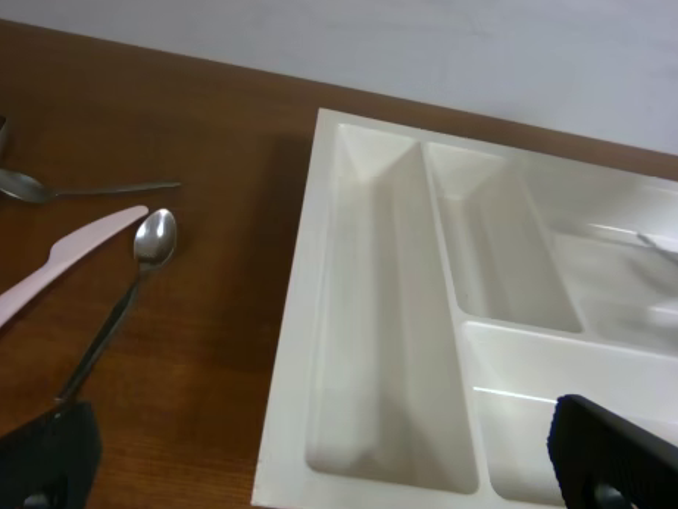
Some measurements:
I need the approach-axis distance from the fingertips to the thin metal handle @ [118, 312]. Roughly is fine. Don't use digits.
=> Six inches
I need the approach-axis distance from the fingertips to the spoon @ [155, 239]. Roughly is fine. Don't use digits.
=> Eight inches
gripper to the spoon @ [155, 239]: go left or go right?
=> Left
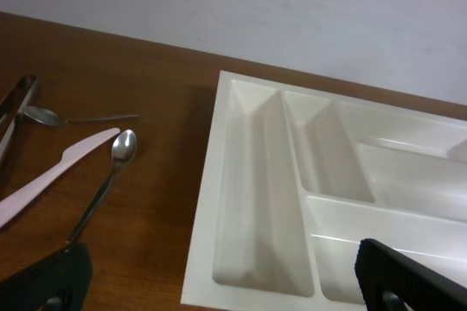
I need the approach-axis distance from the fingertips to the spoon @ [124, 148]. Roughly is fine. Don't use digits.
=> Eight inches
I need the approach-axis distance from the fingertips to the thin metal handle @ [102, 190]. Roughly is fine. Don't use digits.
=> Six inches
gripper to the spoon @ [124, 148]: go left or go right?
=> Left
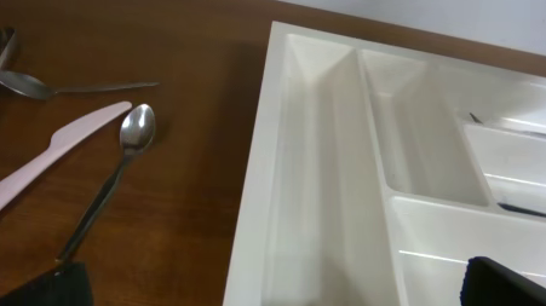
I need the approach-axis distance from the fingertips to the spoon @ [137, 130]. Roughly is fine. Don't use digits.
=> Eight inches
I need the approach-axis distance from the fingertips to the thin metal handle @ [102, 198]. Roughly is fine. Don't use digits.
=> Six inches
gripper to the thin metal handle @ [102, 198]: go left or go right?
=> Left
